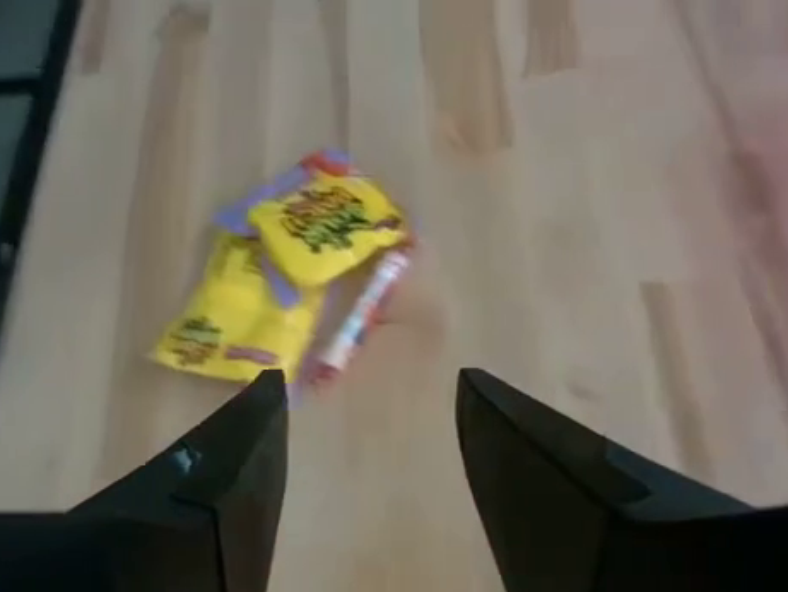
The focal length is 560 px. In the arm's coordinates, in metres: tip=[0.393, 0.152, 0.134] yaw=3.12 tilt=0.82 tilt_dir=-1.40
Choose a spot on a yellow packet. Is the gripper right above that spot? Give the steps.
Yellow packet: pixel (236, 336)
Spot straight below the gripper: (427, 486)
Offset right in the picture ≈ -0.079 m
Offset up in the picture ≈ 0.064 m
Picture right, in the arm's axes = (cos(yaw), sin(yaw)) = (cos(3.12), sin(3.12)) = (-1.000, 0.022)
Picture up, in the arm's axes = (-sin(yaw), cos(yaw)) = (-0.022, -1.000)
Move = offset right × picture right + offset up × picture up = -0.079 × (-1.000, 0.022) + 0.064 × (-0.022, -1.000) = (0.078, -0.066) m
Goal = tip + move = (0.393, 0.152) + (0.078, -0.066) = (0.471, 0.086) m
Distance to move = √(0.078² + (-0.066)²) = 0.102 m
Lined up (within 0.02 m)? 0.102 ≥ 0.02, so no
